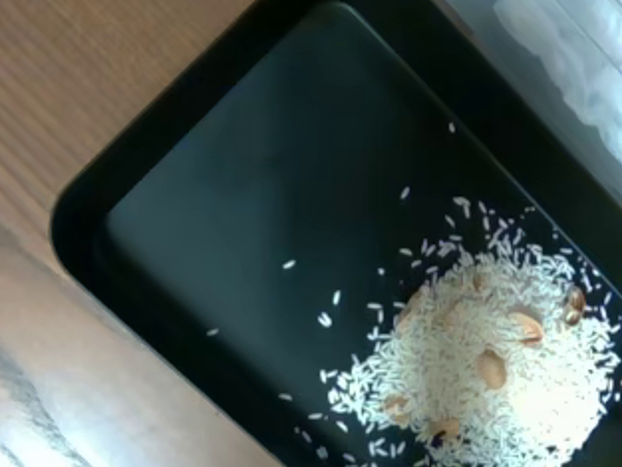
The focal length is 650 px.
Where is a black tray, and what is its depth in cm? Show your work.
Position in the image: (342, 104)
Edges: (259, 437), (556, 141)
Apparent span = √((556 - 259)² + (437 - 141)²) = 419 px
Real span ≈ 19.4 cm
Distance from the camera = focal length × real span / apparent span = 650 × 19.4 / 419 = 30.1 cm
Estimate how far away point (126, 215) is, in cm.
29.2
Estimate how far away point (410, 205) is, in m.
0.32
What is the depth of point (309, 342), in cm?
30.7
